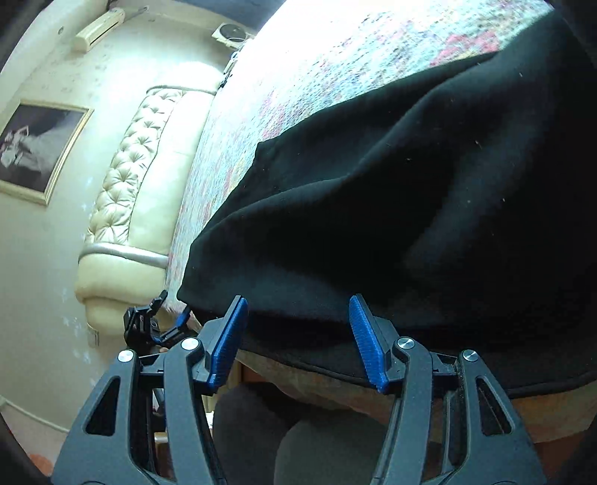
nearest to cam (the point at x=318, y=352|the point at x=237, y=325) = point at x=237, y=325
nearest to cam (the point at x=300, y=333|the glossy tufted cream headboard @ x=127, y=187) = point at x=300, y=333
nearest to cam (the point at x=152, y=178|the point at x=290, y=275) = point at x=290, y=275
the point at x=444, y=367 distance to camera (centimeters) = 6.4
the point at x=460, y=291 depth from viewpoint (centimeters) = 7.9
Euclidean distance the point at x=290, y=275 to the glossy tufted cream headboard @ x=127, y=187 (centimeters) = 133.1
